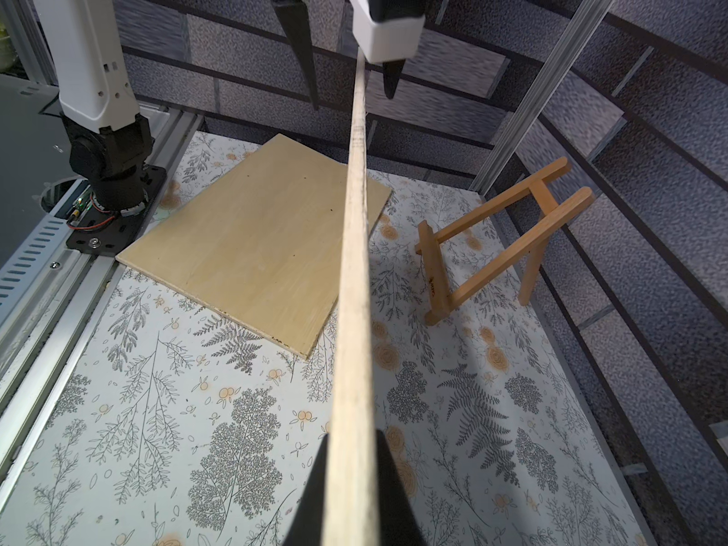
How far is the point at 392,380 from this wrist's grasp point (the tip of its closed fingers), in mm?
355

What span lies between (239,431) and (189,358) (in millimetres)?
105

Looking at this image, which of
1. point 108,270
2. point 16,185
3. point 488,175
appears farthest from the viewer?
point 488,175

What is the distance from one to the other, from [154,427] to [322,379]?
19.3 centimetres

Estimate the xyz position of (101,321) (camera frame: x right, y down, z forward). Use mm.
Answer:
(-324, 55, 361)

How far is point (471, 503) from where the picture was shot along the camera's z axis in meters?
0.371

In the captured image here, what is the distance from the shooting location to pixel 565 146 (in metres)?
0.655

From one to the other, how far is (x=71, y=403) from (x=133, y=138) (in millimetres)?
310

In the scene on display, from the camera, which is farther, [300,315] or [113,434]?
[300,315]

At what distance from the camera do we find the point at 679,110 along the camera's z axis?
0.478m

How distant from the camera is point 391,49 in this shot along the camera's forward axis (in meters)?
0.165

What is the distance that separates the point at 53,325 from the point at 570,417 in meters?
0.726

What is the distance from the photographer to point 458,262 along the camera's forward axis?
64.3 cm

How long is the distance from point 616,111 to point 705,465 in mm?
520

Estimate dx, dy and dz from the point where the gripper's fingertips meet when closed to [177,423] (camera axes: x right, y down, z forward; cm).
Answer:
(-20.1, 10.2, 23.0)

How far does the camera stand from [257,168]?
612 mm

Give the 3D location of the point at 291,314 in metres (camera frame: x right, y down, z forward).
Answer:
(-0.105, 0.056, 0.438)

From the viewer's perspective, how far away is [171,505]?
0.932 ft

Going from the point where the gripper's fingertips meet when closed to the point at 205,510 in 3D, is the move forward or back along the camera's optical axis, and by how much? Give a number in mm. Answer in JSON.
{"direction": "forward", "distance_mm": 195}

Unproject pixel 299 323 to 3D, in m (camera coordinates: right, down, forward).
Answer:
(-0.093, 0.067, 0.435)

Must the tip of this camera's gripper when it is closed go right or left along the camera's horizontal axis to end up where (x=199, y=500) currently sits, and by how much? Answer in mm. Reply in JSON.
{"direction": "left", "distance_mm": 159}

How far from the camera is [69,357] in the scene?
0.331 meters

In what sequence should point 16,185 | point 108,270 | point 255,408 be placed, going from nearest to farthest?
point 255,408, point 108,270, point 16,185

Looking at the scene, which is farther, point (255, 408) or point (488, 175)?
point (488, 175)

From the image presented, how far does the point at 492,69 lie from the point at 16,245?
0.882 m

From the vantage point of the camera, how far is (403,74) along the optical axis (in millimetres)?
667

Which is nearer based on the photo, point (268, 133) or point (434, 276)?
point (434, 276)
